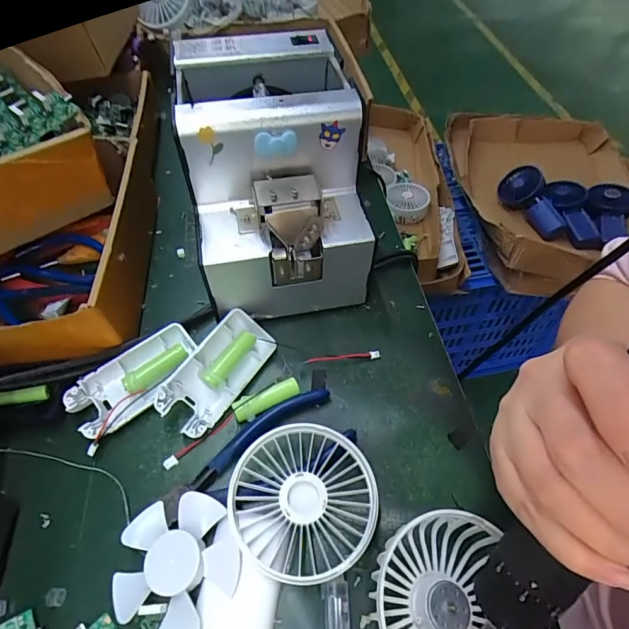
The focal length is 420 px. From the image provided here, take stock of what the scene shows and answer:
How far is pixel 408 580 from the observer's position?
0.238 m

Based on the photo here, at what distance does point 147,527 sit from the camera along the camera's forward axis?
0.246 m

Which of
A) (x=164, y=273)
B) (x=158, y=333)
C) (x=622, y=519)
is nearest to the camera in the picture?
(x=622, y=519)

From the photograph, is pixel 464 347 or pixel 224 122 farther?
pixel 464 347

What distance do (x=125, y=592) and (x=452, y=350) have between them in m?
0.892

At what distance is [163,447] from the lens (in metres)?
0.292

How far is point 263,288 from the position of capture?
0.316m

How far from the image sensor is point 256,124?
269mm

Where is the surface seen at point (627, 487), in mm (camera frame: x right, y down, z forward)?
(104, 57, 141)

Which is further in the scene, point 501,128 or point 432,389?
point 501,128

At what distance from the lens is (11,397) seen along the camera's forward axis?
0.296 metres

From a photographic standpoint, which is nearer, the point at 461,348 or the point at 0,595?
the point at 0,595

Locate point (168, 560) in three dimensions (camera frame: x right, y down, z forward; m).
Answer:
(-0.081, 0.136, 0.234)

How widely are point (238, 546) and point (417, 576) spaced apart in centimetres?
10.3

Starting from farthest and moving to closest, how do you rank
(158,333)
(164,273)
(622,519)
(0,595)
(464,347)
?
1. (464,347)
2. (164,273)
3. (158,333)
4. (0,595)
5. (622,519)

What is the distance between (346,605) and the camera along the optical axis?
231 millimetres

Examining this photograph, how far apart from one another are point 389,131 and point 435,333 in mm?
813

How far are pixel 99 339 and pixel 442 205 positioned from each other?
73.4 cm

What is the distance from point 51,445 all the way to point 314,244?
22.8 centimetres

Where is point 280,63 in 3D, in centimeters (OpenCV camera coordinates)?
(-2.6, -19.0, 32.1)

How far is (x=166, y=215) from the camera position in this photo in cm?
42.3

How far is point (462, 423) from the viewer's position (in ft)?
0.987

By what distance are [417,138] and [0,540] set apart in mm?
1045
